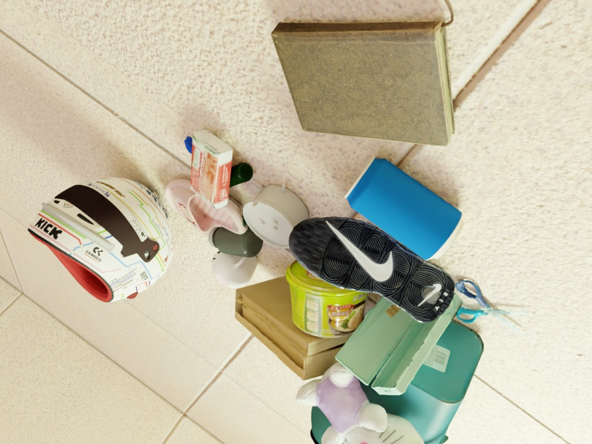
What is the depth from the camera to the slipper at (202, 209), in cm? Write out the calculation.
Opposite edges: (164, 191), (247, 230)
Physical size across the line of sight ≈ 17.4 cm
Size in pixels = √((247 - 164)² + (230 - 191)²) = 92 px
Focal length ≈ 570 px
Depth = focal length · physical size / size in pixels = 570 · 17.4 / 92 = 107.8 cm
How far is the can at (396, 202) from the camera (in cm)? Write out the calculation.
Opposite edges: (359, 177), (451, 241)
Physical size across the line of sight ≈ 15.0 cm
Size in pixels = √((451 - 359)² + (241 - 177)²) = 112 px
Depth = focal length · physical size / size in pixels = 570 · 15.0 / 112 = 76.3 cm
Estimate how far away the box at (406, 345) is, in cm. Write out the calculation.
Opposite edges: (455, 294), (389, 395)
Physical size across the line of sight ≈ 18.4 cm
Size in pixels = √((455 - 389)² + (395 - 294)²) = 121 px
Depth = focal length · physical size / size in pixels = 570 · 18.4 / 121 = 86.7 cm
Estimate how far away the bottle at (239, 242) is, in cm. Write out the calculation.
Opposite edges: (208, 240), (263, 241)
Physical size across the line of sight ≈ 10.7 cm
Size in pixels = √((263 - 208)² + (241 - 240)²) = 55 px
Depth = focal length · physical size / size in pixels = 570 · 10.7 / 55 = 110.9 cm
